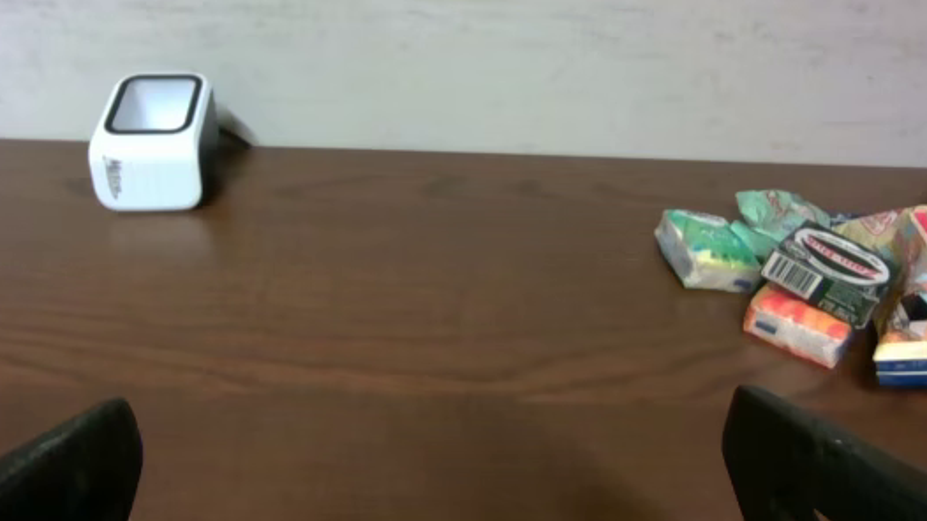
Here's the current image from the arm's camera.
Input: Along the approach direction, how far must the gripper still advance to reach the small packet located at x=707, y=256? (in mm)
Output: approx. 294 millimetres
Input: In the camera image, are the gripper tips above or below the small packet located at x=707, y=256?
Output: below
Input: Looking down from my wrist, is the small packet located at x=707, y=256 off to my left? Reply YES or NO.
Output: NO
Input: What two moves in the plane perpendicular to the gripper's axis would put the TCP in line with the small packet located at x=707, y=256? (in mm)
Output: 201 millimetres right, 109 millimetres down
